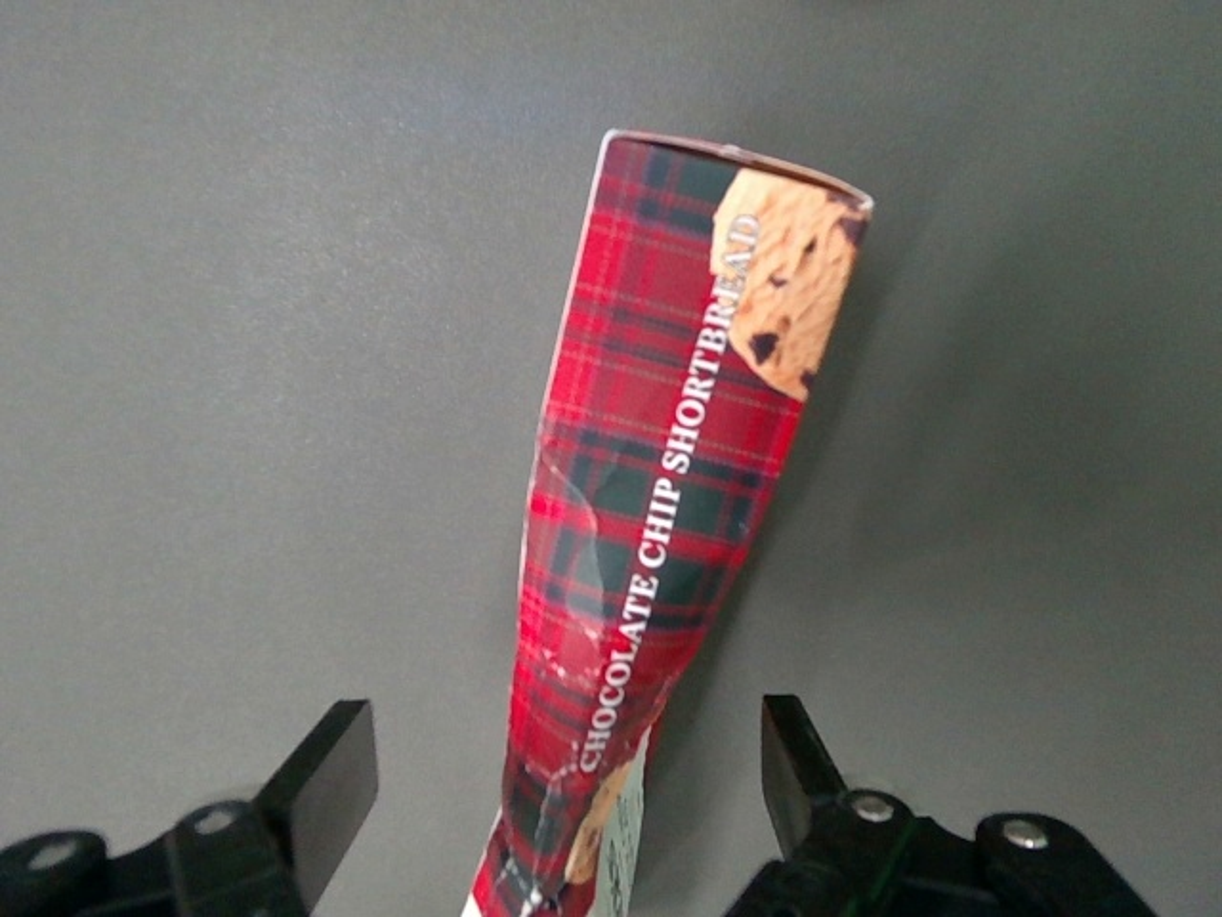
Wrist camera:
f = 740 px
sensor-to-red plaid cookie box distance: 10.8 cm
